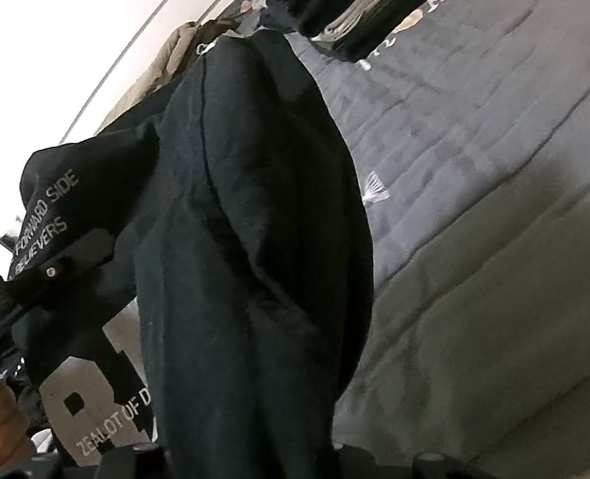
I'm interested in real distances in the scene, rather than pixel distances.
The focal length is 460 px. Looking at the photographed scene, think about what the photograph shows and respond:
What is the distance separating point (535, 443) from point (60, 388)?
0.816 ft

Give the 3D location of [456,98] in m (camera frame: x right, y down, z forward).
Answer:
(0.159, -0.141, 0.422)

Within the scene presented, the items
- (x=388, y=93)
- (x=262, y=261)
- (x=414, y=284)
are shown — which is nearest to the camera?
(x=262, y=261)

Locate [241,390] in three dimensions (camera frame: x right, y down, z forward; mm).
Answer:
(-10, 28, 83)

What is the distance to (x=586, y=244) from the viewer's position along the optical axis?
9.50 inches

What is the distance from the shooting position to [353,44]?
2.083 ft

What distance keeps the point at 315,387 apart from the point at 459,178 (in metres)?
0.32

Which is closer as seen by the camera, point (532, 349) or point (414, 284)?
point (532, 349)

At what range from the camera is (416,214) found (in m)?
0.38

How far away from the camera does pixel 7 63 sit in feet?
5.40

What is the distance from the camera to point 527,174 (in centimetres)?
30.6

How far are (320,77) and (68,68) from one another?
4.834 feet

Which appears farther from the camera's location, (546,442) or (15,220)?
(15,220)

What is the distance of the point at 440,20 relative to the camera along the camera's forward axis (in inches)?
21.16

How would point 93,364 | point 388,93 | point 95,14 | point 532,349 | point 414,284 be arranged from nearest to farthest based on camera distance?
1. point 93,364
2. point 532,349
3. point 414,284
4. point 388,93
5. point 95,14

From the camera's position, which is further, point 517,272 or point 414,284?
point 414,284

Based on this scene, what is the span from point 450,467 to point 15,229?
247.6cm

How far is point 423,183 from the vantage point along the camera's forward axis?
0.39 metres

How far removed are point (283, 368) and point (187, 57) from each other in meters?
1.69

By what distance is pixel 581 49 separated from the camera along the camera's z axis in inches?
12.69

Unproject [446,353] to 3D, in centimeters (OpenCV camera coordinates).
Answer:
(9.8, 6.9, 27.8)

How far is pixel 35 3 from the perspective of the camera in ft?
5.06

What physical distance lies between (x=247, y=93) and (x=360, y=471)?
87mm
